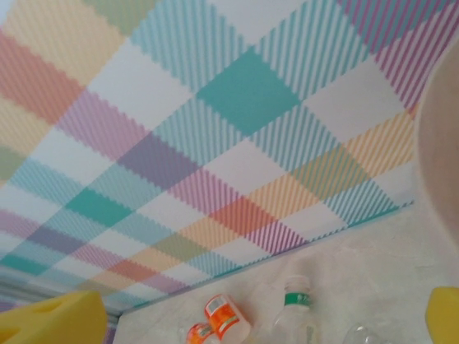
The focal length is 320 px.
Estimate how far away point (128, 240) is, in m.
0.632
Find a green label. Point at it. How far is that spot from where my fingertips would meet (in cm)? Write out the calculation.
Where the fingertips would meet: pixel (264, 305), depth ≈ 9.3 cm
Green label: pixel (293, 298), depth ≈ 49.7 cm
Ahead = object depth - fingertip depth = 49.7 - 9.3 = 40.4 cm
Right of the fingertips ≈ 5.1 cm
Down from the fingertips ≈ 14.1 cm
Total distance = √(ahead² + right² + down²) = √(40.4² + 5.1² + 14.1²) = 43.1 cm
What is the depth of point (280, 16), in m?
0.301
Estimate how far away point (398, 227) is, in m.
0.492
